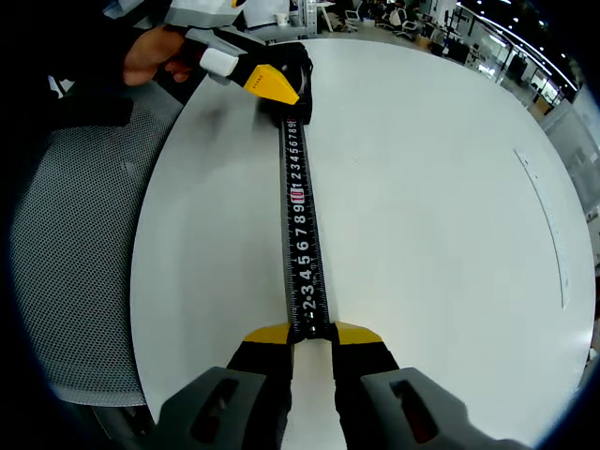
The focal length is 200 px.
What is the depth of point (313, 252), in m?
0.131
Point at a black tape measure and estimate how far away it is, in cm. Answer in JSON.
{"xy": [305, 277], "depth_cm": 12.5}
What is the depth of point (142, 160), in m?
0.197
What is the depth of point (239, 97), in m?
0.233
